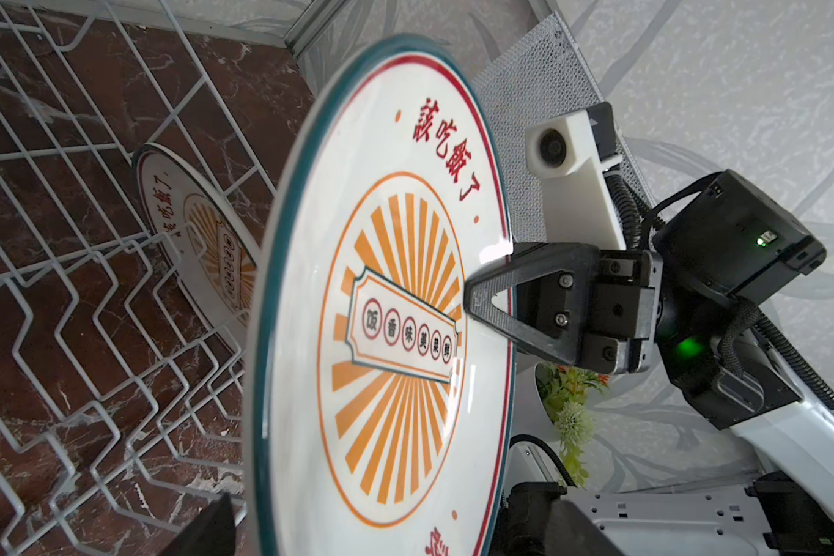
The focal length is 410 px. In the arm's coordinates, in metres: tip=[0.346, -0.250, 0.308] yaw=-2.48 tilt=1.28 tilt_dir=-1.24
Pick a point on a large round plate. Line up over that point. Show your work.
Large round plate: pixel (378, 386)
Going straight down, the gripper lands at: (337, 538)
Offset right in the image ~ 0.011 m
Offset up in the image ~ 0.041 m
Image right, in the arm's axes = (cos(yaw), sin(yaw)) = (cos(-2.48), sin(-2.48)) = (-0.789, -0.614)
Image up, in the arm's axes = (-sin(yaw), cos(yaw)) = (0.614, -0.789)
Move = offset right * image right + offset up * image up = 0.011 * (-0.789, -0.614) + 0.041 * (0.614, -0.789) = (0.016, -0.039) m
New position = tip + move = (0.346, -0.250) + (0.016, -0.039) = (0.362, -0.289) m
Distance to move = sqrt(0.016**2 + (-0.039)**2) = 0.042 m
Lined up already (within 0.02 m)? 0.042 >= 0.02, so no
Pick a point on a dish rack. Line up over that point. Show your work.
Dish rack: pixel (23, 376)
Going straight down, the gripper lands at: (337, 538)
Offset right in the image ~ -0.058 m
Offset up in the image ~ 0.117 m
Image right, in the arm's axes = (cos(yaw), sin(yaw)) = (cos(-2.48), sin(-2.48)) = (-0.789, -0.614)
Image up, in the arm's axes = (-sin(yaw), cos(yaw)) = (0.614, -0.789)
Move = offset right * image right + offset up * image up = -0.058 * (-0.789, -0.614) + 0.117 * (0.614, -0.789) = (0.118, -0.057) m
New position = tip + move = (0.346, -0.250) + (0.118, -0.057) = (0.464, -0.307) m
Distance to move = sqrt(0.118**2 + (-0.057)**2) = 0.131 m
Lined up already (within 0.02 m)? 0.131 >= 0.02, so no
